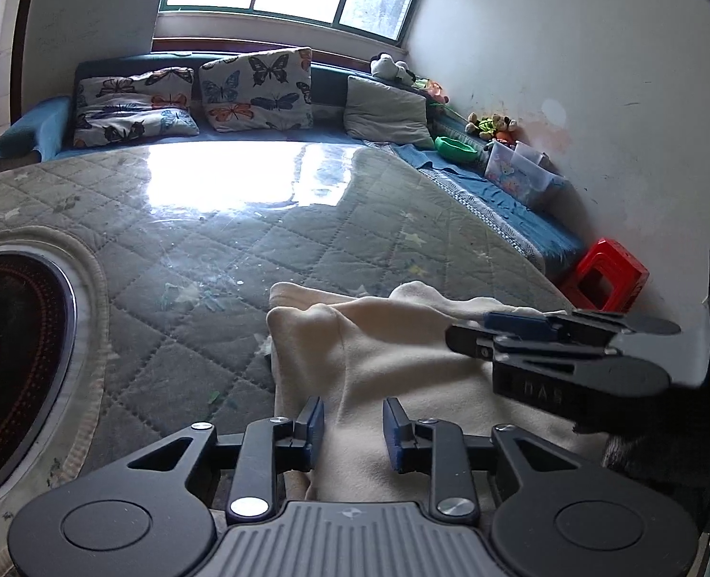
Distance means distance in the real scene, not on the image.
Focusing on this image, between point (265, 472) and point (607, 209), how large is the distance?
2.150 m

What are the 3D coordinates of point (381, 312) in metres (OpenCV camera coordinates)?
(0.017, 0.015, 0.224)

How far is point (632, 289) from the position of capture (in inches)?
50.07

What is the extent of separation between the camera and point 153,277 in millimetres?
229

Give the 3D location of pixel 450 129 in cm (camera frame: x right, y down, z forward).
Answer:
(66.4, -113.0, 224.9)

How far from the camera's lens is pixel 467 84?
2250 millimetres

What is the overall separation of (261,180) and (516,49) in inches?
95.05

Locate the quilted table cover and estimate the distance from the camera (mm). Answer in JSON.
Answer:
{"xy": [199, 251], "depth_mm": 265}

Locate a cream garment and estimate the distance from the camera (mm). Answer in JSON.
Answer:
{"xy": [379, 356], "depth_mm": 193}

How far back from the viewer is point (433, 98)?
228.2cm

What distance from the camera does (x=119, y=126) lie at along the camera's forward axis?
1162 millimetres

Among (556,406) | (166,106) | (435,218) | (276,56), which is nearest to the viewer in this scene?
(556,406)

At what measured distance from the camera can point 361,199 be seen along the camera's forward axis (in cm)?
41.7

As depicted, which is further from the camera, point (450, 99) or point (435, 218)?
point (450, 99)

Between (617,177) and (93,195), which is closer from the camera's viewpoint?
(93,195)

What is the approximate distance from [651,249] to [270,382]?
204.0cm

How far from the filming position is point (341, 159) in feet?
1.708

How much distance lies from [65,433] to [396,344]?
20.1 cm

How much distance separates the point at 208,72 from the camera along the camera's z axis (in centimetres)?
146.4
